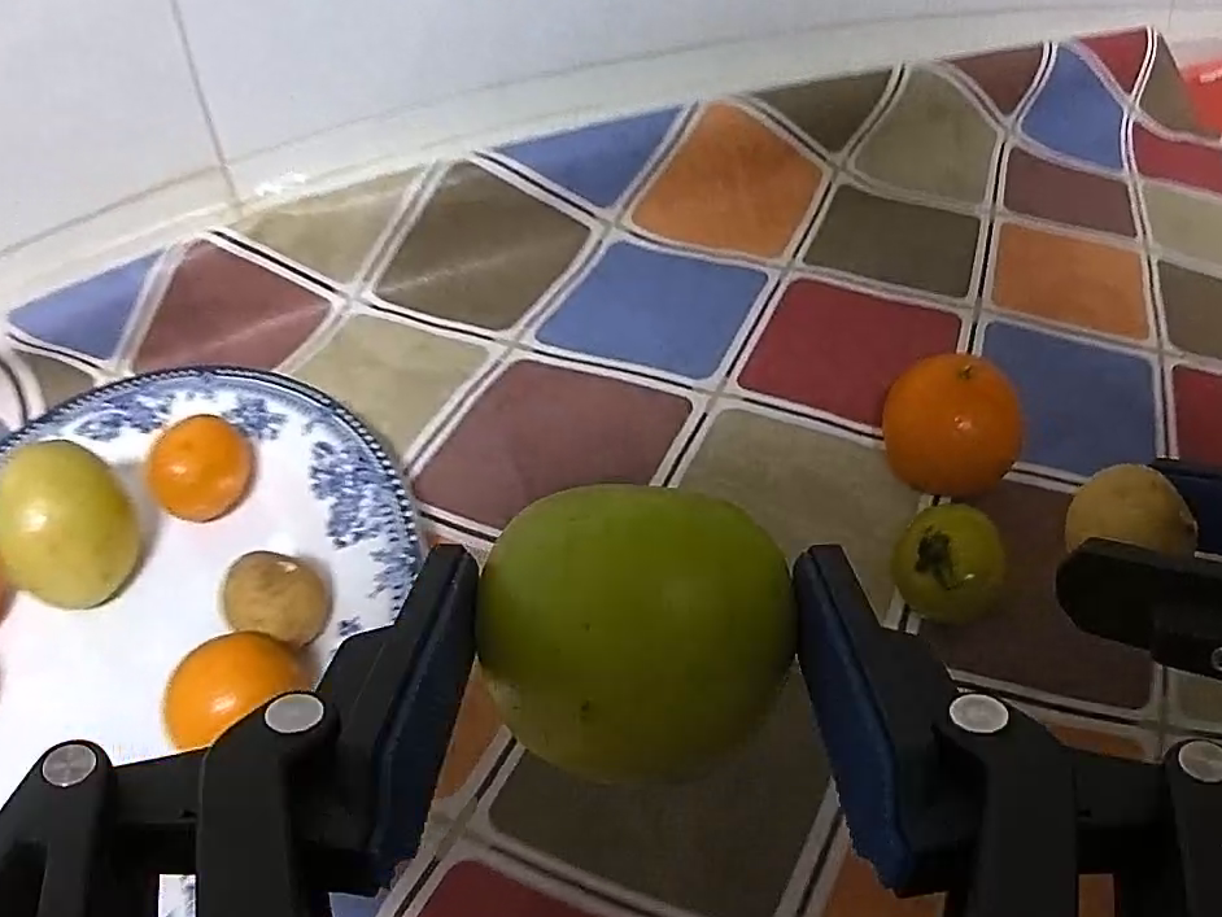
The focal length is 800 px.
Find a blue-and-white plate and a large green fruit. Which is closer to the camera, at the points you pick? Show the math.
Blue-and-white plate: pixel (330, 500), depth ~ 22.0 cm
Large green fruit: pixel (632, 611), depth ~ 10.4 cm
Depths: 10.4 < 22.0
Closer: large green fruit
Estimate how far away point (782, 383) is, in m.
0.259
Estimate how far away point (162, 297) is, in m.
0.275
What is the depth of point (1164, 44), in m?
0.403
